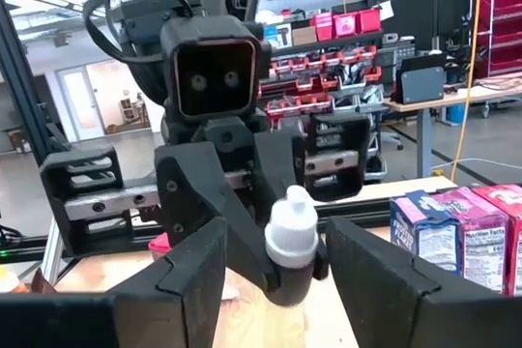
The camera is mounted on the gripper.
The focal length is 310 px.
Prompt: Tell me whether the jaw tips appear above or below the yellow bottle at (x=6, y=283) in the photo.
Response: above

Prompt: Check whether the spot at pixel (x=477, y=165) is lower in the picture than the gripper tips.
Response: no

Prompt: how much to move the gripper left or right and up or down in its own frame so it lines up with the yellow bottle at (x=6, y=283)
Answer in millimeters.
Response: left: 311, then down: 207

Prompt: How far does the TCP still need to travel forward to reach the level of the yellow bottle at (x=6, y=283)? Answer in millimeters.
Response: 219

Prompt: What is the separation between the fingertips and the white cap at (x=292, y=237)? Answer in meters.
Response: 0.010

